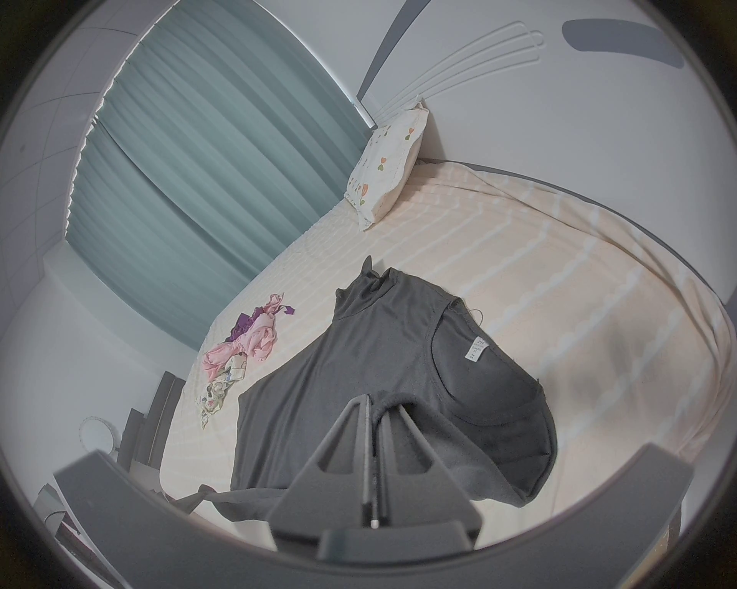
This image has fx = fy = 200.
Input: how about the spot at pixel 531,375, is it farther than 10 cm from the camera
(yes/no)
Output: yes
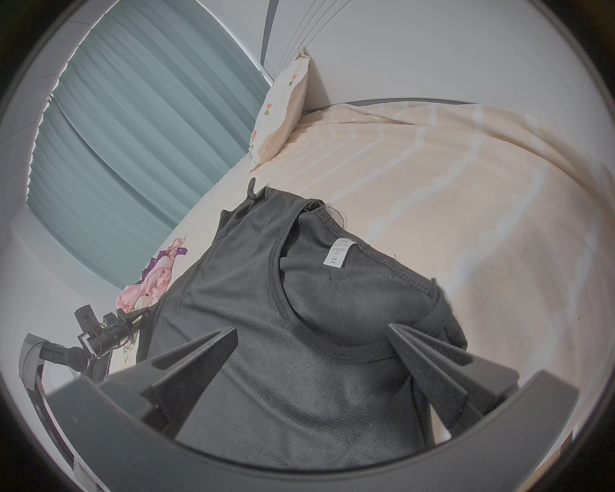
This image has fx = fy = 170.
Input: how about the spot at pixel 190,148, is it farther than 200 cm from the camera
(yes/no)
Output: no
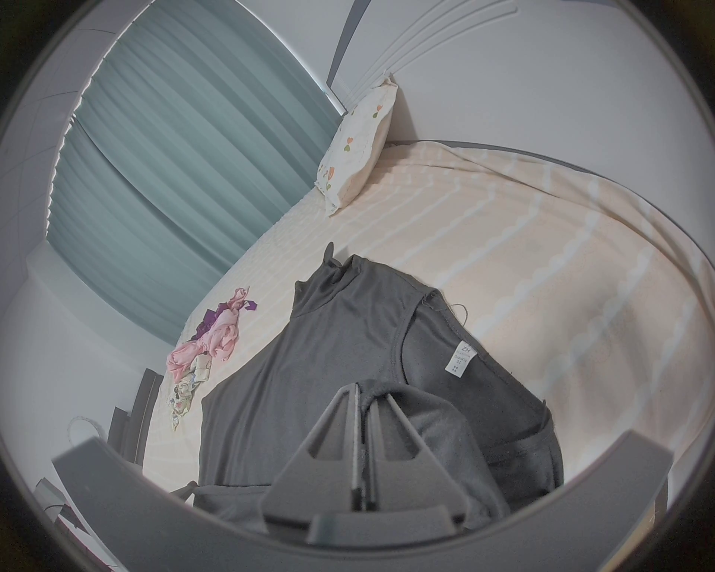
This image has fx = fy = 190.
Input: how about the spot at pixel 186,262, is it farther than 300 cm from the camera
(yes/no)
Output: no
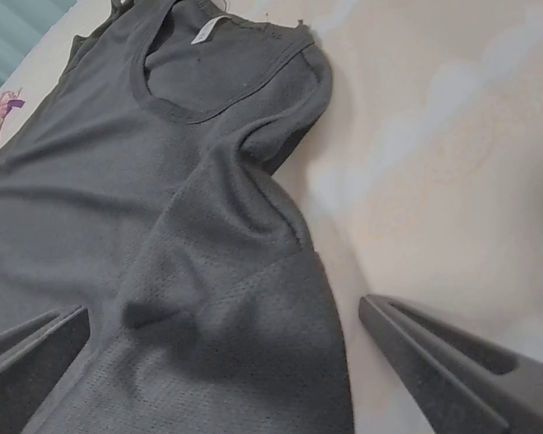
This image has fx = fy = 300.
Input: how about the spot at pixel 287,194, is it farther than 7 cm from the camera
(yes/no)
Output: yes
